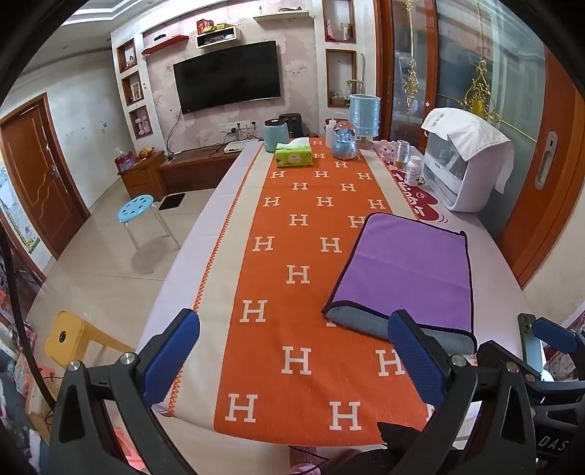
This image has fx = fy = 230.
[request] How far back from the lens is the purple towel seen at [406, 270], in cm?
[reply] Estimated at 42.5 cm.
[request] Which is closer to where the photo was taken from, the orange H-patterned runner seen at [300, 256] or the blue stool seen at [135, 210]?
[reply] The orange H-patterned runner is closest.
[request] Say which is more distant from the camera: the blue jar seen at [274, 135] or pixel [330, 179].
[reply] The blue jar seen at [274, 135], it's more distant.
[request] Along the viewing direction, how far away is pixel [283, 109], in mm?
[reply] The depth is 2021 mm.
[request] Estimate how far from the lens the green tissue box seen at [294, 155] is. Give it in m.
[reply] 0.772 m.
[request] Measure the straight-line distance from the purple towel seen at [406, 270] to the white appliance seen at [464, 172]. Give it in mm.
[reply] Around 357 mm, point to point.
